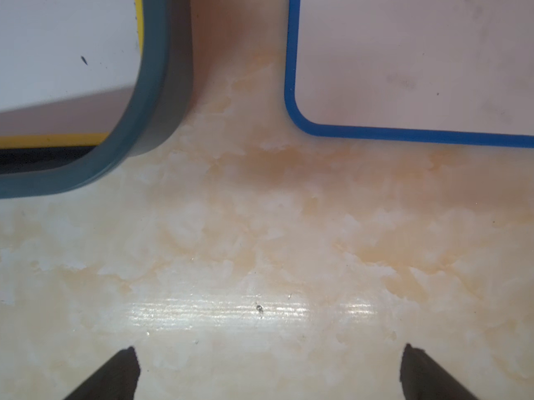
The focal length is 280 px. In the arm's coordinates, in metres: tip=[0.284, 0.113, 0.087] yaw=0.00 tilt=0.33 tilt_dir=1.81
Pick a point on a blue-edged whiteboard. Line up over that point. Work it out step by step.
Blue-edged whiteboard: pixel (464, 57)
Spot straight below the gripper: (275, 280)
Offset right in the image ~ 0.095 m
Offset up in the image ~ 0.118 m
Image right, in the arm's axes = (cos(yaw), sin(yaw)) = (cos(0.00), sin(0.00)) = (1.000, 0.000)
Image up, in the arm's axes = (-sin(yaw), cos(yaw)) = (0.000, 1.000)
Move = offset right * image right + offset up * image up = 0.095 * (1.000, 0.000) + 0.118 * (0.000, 1.000) = (0.095, 0.118) m
New position = tip + move = (0.284, 0.113) + (0.095, 0.118) = (0.379, 0.231) m
Length of the move = sqrt(0.095**2 + 0.118**2) = 0.151 m
Lined up before the move (within 0.02 m)? 0.151 >= 0.02, so no
